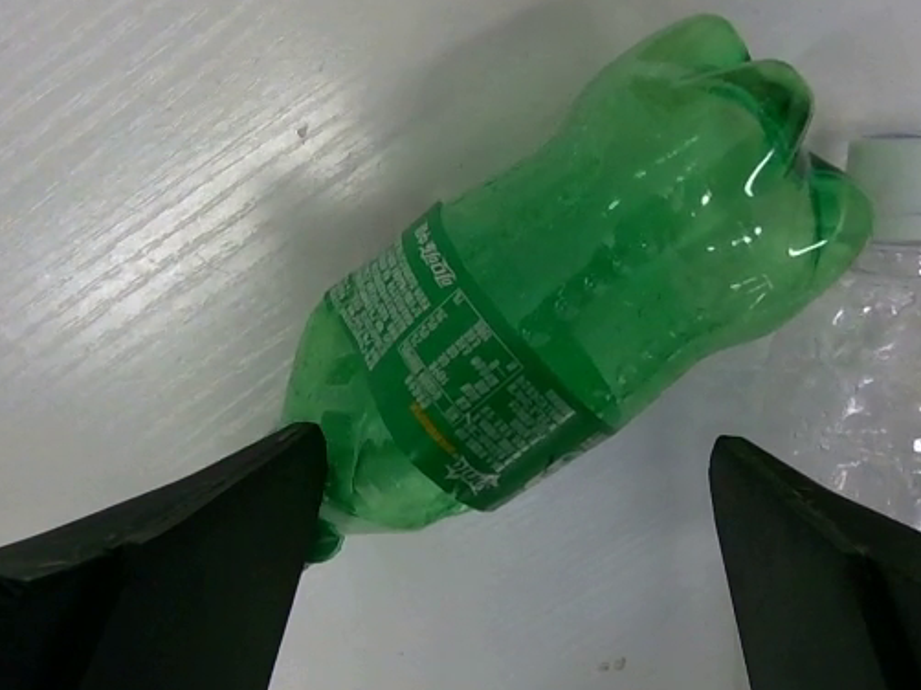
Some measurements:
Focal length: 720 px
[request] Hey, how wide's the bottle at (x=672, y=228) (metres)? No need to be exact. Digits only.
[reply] 0.05
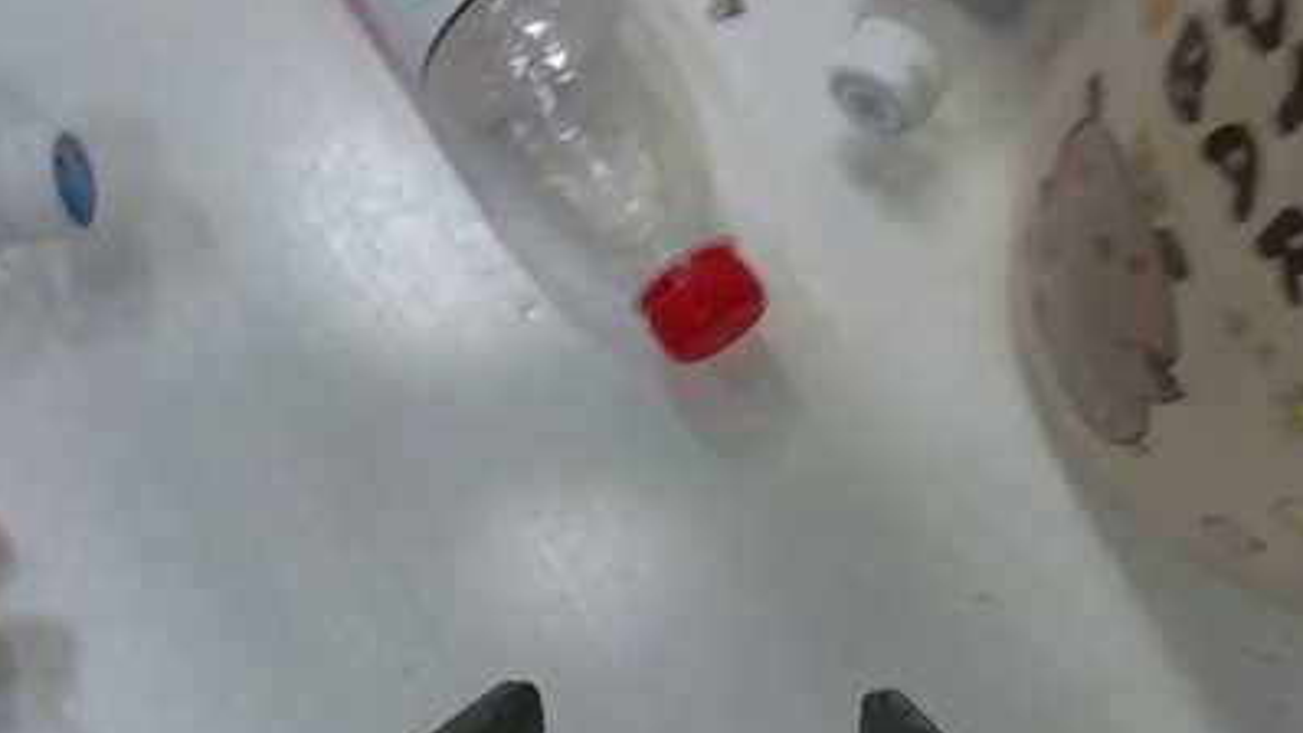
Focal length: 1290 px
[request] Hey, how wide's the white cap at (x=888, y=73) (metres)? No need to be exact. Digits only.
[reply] 0.03
